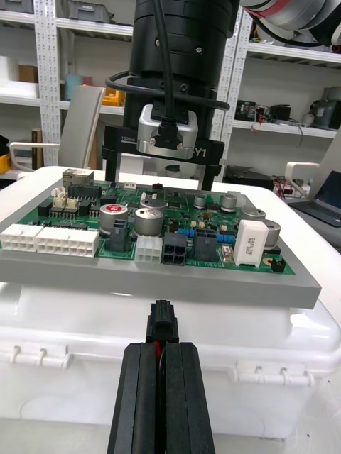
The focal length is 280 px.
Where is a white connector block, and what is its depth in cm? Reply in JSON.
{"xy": [150, 250], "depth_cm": 15.4}
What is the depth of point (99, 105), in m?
0.992
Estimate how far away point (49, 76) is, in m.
2.148
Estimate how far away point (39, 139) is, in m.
2.314
